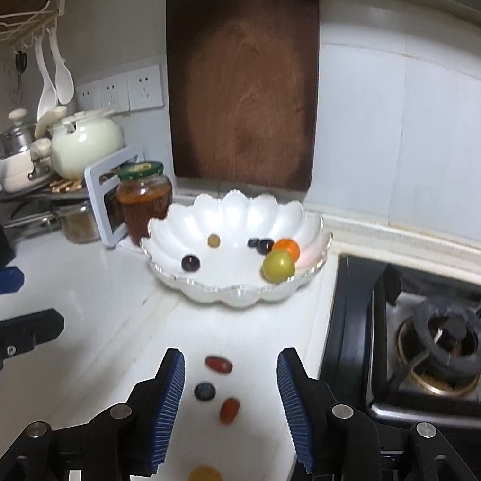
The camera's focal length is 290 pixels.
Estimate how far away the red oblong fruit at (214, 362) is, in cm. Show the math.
Real span ≈ 3.2 cm
Opposite edges: (205, 359), (232, 368)
Span in pixels = √((232 − 205)² + (368 − 359)²) = 28 px
Depth = focal length × real span / span in pixels = 290 × 3.2 / 28 = 33.1 cm
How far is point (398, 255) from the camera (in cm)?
47.9
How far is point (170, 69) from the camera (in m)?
0.422
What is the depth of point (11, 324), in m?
0.110
